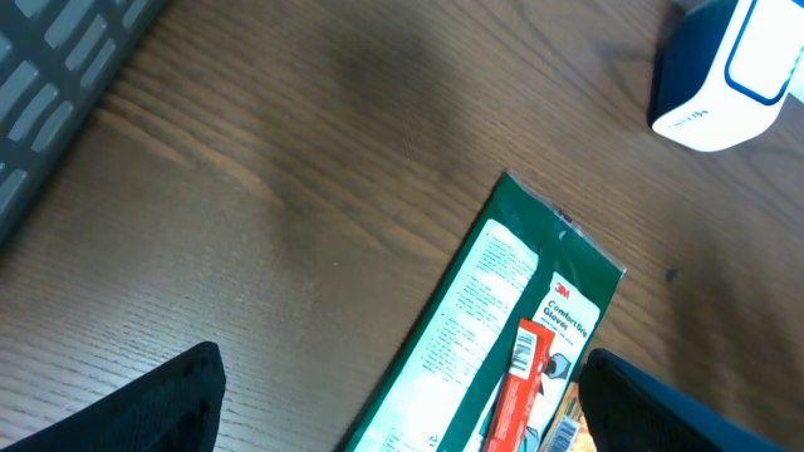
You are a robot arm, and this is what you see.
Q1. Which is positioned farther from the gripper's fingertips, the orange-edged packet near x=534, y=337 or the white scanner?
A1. white scanner

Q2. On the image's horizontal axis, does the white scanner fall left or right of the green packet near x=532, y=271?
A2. right

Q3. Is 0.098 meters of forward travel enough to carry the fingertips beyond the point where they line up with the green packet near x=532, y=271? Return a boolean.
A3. False

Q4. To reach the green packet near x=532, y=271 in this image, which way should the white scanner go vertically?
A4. down

